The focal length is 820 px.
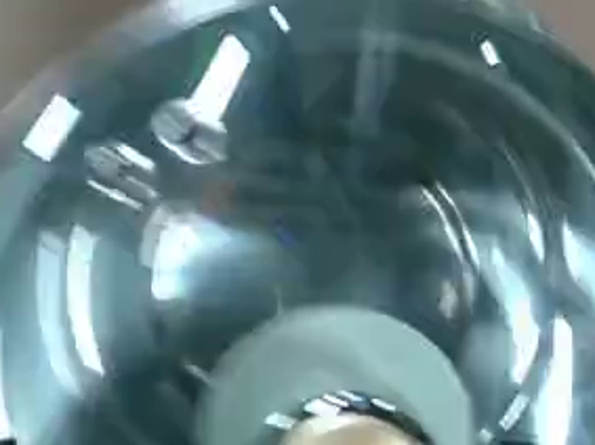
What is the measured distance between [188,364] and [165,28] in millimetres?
118

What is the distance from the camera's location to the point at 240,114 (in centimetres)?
26.9

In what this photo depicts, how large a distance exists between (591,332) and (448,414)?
8.9 centimetres

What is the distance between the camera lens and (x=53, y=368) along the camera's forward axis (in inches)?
10.43

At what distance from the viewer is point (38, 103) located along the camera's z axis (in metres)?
0.24

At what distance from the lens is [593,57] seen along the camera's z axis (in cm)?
35.3

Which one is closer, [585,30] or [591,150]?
[591,150]

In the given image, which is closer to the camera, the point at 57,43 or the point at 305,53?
the point at 305,53

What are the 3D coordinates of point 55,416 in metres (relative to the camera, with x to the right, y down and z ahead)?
(-0.078, 0.062, 0.265)

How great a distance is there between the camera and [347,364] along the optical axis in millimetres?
189

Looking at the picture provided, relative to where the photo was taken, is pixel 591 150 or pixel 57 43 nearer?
pixel 591 150

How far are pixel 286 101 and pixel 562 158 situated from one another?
9.0 centimetres

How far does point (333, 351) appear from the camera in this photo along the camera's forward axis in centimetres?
19.2

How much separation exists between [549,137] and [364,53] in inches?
2.51

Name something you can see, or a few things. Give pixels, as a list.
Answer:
- clear glass lid [261, 223]

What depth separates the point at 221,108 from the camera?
266mm

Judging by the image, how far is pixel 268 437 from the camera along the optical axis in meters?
0.18

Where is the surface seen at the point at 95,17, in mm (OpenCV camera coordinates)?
(-85, -87, 342)
